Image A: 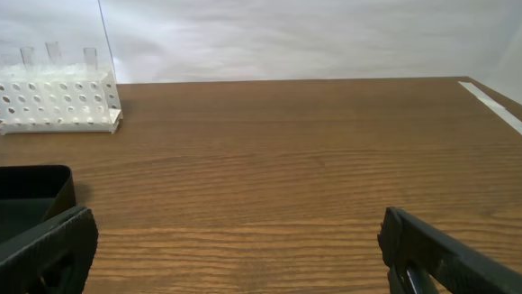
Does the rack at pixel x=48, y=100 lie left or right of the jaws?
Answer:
left
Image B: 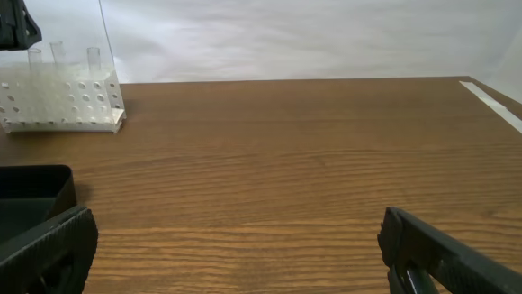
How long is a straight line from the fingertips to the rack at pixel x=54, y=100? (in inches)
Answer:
approximately 17.2 inches
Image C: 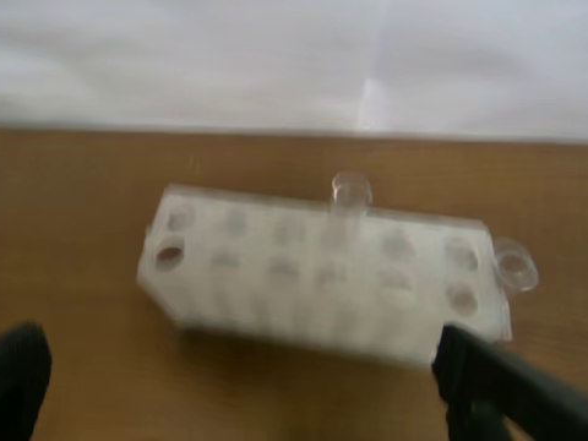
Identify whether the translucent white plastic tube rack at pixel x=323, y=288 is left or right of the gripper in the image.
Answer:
right
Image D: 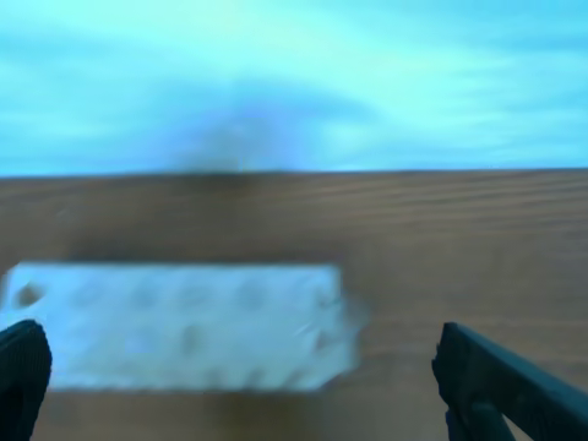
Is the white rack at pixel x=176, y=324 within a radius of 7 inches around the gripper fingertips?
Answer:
yep
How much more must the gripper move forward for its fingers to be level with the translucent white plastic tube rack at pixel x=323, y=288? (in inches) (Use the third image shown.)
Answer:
approximately 3.5 inches
